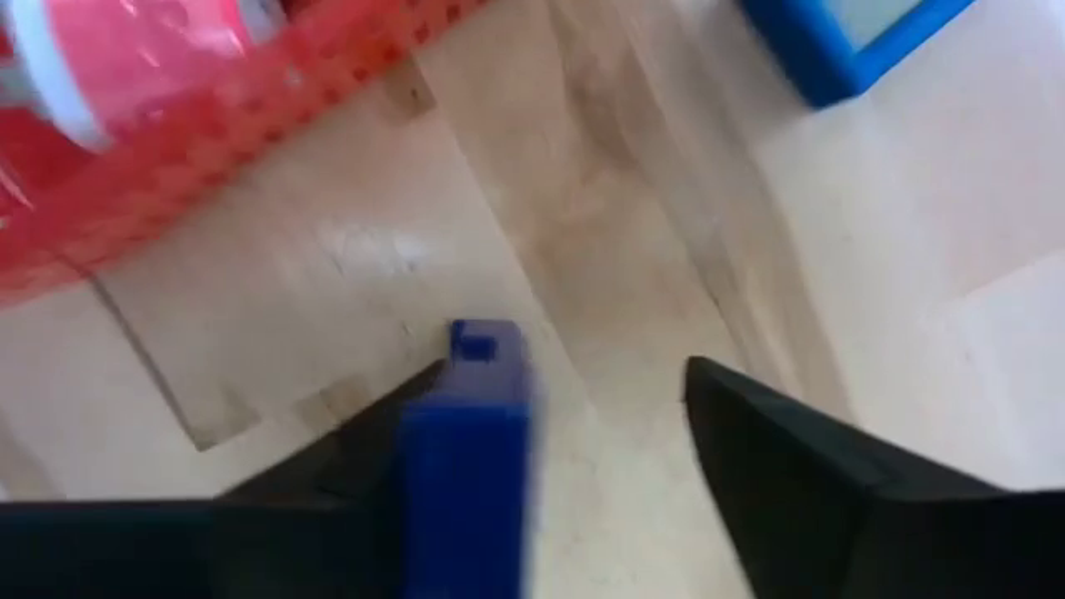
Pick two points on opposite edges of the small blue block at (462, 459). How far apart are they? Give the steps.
Real size ~ 1.6 cm
Edges: (395, 459), (533, 459)
Apparent size = 533 - 395 = 138 px
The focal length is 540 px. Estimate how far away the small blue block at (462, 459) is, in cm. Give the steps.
Distance = focal length * real size / apparent size = 540 * 1.6 / 138 = 6.3 cm
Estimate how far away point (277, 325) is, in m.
0.124
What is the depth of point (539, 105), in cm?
12.0
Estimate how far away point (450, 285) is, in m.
0.124
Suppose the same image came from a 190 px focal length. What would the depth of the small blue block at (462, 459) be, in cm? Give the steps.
Distance = focal length * real size / apparent size = 190 * 1.6 / 138 = 2.2 cm
